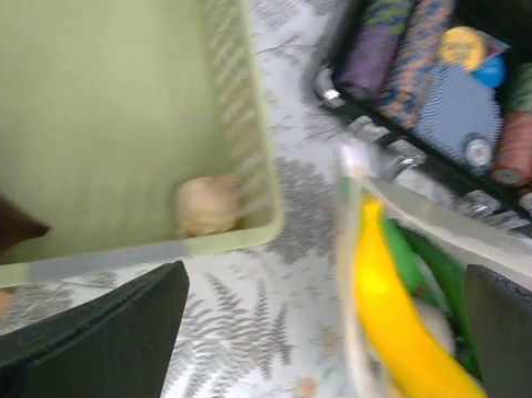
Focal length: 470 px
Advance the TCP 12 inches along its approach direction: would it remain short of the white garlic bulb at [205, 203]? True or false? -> false
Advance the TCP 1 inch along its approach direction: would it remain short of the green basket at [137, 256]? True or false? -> true
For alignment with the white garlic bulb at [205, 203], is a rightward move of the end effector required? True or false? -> false
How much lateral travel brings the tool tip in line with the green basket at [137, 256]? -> 4.1 inches left
